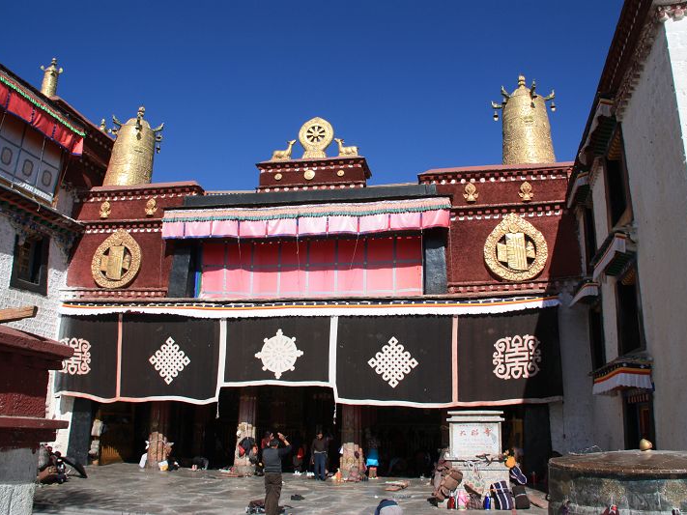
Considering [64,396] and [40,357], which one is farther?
[64,396]

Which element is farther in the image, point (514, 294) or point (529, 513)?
point (514, 294)

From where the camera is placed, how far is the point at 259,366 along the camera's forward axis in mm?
14586

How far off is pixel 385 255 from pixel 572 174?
475 cm

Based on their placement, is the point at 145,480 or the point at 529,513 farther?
the point at 145,480

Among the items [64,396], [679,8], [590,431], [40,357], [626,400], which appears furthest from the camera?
[64,396]

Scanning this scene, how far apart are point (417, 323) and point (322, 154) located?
20.5 feet

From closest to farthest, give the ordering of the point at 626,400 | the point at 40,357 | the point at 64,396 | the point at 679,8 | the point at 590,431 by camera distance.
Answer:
the point at 40,357
the point at 679,8
the point at 626,400
the point at 590,431
the point at 64,396

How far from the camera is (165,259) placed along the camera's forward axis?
645 inches

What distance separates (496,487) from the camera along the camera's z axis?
1010cm

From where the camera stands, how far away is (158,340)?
15276 millimetres

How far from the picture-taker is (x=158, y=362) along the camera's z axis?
15143 millimetres

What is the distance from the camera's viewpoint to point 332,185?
17.1 meters

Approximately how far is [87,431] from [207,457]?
3.69 m

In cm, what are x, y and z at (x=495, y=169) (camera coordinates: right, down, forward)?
(371, -215, 1521)

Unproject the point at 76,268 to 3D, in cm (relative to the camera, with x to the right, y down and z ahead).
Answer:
(-724, 29, 1694)

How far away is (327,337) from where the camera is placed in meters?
14.4

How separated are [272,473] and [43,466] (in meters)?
6.14

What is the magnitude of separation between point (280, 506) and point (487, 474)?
11.3ft

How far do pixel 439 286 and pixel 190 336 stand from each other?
240 inches

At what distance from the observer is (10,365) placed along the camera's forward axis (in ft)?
13.3

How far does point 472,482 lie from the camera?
10.2m

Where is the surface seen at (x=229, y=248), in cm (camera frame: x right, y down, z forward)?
(-298, -23, 1629)
